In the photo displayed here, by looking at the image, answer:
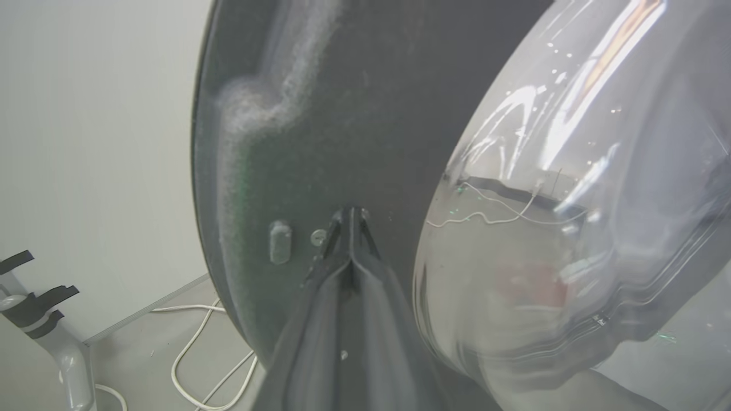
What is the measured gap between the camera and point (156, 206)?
644 mm

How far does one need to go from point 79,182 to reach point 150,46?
29.8 cm

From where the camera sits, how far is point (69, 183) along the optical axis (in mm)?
499

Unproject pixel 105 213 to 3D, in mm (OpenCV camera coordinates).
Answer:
(-537, 33, 564)

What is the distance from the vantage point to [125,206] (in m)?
0.592

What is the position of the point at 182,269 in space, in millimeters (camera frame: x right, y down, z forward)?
(-497, 196, 758)

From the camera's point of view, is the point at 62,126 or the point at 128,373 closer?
the point at 62,126

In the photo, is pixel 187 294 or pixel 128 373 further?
pixel 187 294

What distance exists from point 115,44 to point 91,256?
0.430 meters

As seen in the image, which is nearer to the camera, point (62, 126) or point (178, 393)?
point (62, 126)

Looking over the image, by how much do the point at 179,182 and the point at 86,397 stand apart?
454 mm

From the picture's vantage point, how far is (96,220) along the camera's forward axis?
0.554 meters

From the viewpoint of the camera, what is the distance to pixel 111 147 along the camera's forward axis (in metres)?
0.534

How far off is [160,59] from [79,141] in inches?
8.65

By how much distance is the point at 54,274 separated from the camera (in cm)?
51.7

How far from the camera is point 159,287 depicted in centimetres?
71.3

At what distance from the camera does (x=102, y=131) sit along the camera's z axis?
51.5 cm

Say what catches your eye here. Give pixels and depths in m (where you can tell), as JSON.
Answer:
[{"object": "grey stand", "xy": [57, 343], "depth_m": 0.502}, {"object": "glass bowl", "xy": [571, 199]}]
